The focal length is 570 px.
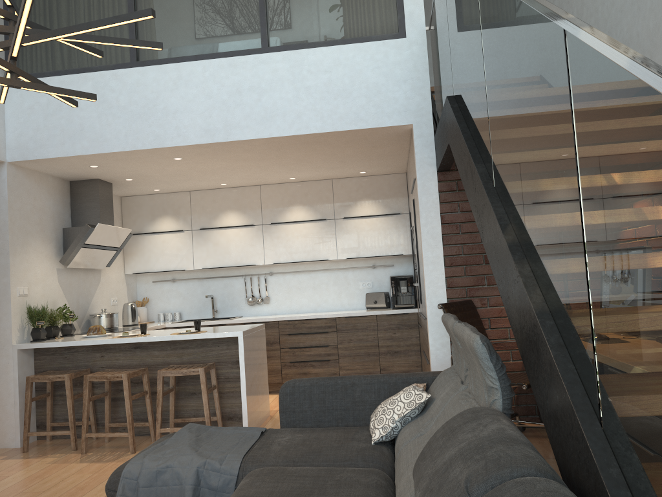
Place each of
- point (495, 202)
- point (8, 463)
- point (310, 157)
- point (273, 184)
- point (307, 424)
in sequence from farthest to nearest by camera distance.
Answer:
point (273, 184), point (310, 157), point (8, 463), point (307, 424), point (495, 202)

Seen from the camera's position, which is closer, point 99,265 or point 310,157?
point 310,157

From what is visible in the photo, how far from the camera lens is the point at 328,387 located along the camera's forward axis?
3.21 metres

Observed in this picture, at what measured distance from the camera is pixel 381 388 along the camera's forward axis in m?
3.17

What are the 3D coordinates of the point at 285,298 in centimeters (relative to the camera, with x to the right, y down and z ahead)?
(-56, 60, 701)

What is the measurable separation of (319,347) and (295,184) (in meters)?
1.91

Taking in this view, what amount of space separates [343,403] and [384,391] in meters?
0.24

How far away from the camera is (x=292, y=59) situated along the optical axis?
15.3 ft

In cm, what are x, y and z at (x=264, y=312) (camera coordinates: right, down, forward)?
(-81, 78, 702)

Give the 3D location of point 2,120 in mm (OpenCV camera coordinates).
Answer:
(-2800, -1090, 4893)

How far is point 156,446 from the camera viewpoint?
284cm

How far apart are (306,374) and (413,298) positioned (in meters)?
1.46

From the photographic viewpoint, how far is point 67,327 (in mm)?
5368

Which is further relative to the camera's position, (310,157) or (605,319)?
(310,157)

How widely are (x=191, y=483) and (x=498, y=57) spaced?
7.14ft

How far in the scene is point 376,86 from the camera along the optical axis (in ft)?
15.1

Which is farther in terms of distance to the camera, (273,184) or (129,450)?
(273,184)

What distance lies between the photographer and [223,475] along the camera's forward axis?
257 centimetres

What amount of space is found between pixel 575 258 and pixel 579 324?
6.4 inches

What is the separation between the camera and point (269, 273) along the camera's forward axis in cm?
700

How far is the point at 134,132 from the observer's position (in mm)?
4791

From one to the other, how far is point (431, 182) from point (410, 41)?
114 centimetres

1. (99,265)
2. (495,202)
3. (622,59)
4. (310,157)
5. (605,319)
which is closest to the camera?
(622,59)
